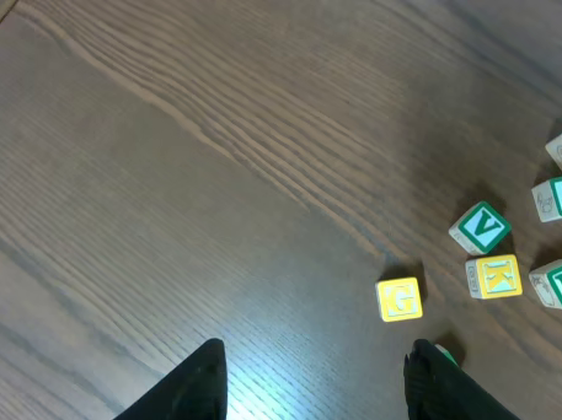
To reach the yellow cube at x=399, y=290, the hand has to go right.
For the fingers to line up with the yellow block at x=499, y=284, the hand should shift 14 cm right.
The along-axis distance from the fingertips to the yellow cube at x=399, y=290 works out to 18 cm.
Moving straight along its axis, the tool tip reaches the level of the yellow block at x=499, y=284 after 18 cm.
